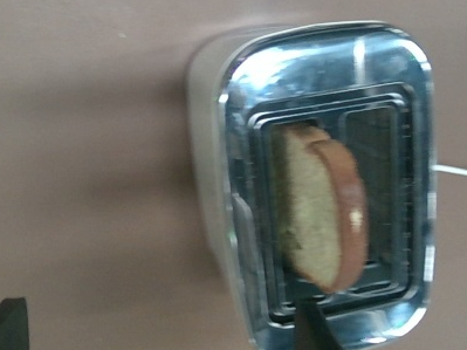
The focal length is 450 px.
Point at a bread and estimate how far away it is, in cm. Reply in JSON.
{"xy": [322, 204], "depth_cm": 27.8}
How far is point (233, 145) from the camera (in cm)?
29.7
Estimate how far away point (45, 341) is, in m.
0.508
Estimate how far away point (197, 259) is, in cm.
51.2
